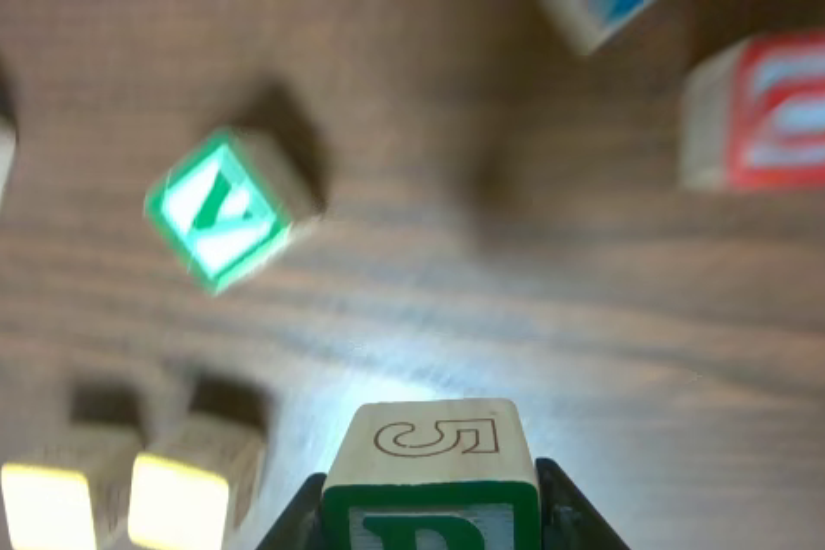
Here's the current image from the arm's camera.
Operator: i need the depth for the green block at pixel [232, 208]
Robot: Roughly 14.2 centimetres from the viewpoint.
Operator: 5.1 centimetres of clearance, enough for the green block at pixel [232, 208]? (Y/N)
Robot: Y
